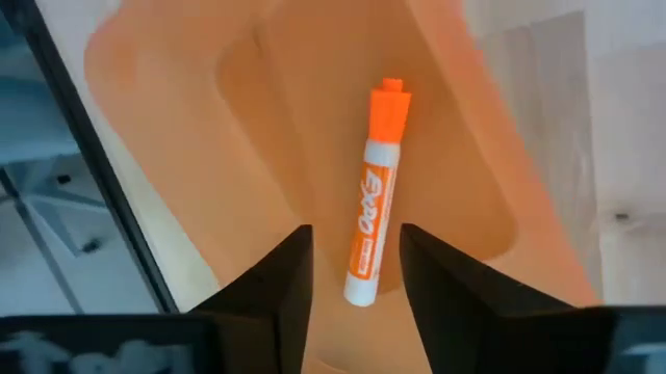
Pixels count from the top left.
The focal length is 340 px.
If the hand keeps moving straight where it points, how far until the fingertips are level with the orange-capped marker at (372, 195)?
5.7 cm
